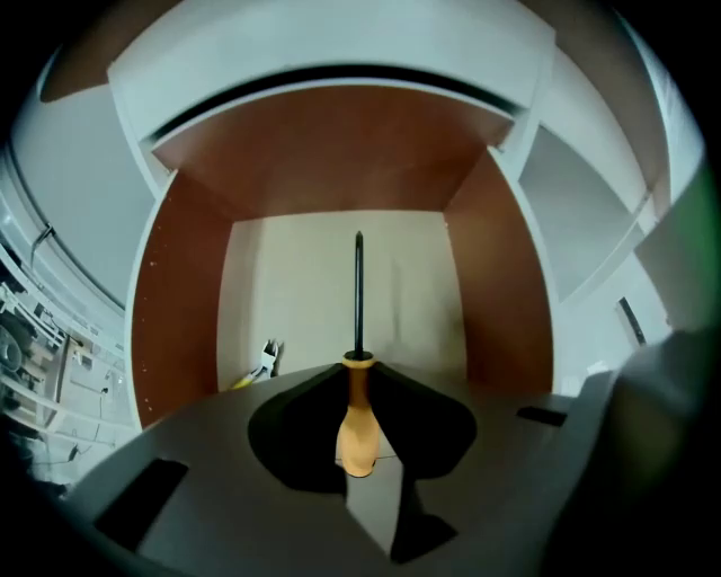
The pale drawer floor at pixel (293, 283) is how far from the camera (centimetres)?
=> It's 17.0 cm away.
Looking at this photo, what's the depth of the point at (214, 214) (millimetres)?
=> Maybe 155 mm.
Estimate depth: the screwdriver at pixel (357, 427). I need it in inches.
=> I'd estimate 3.9 in.
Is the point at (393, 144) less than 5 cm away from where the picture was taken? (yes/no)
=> no
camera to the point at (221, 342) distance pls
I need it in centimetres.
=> I'd estimate 15.4 cm.
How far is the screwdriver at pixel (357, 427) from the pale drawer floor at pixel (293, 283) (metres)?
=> Approximately 0.141 m.
